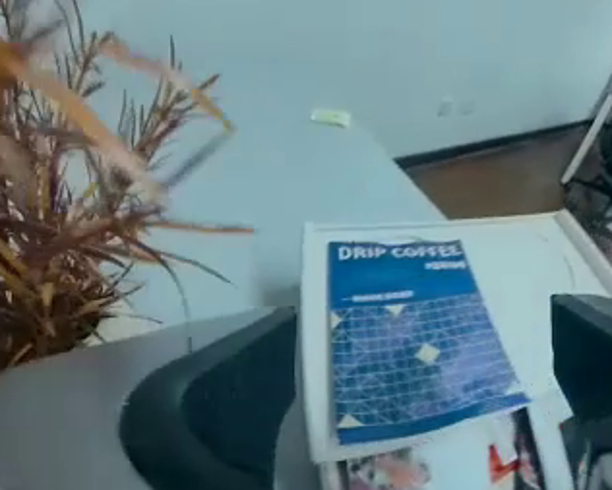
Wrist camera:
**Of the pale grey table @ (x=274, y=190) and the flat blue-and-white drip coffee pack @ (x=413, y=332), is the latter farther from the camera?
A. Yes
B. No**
B

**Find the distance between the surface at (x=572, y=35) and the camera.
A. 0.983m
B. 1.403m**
A

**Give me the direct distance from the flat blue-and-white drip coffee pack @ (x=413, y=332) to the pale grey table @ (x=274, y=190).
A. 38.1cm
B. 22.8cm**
B

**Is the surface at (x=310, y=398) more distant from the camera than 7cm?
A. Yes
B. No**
A

